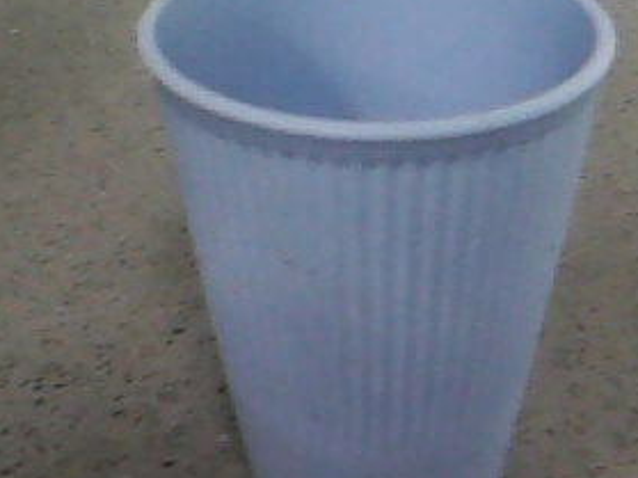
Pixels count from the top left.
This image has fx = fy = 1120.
[INFO] the cup seen at (383,241) z-depth (centimetres): 17.1
[INFO] pixel (419,341) z-depth (centimetres): 18.7
[INFO] pixel (58,67) z-depth (centimetres): 42.6
[INFO] pixel (341,229) z-depth (centimetres): 17.1
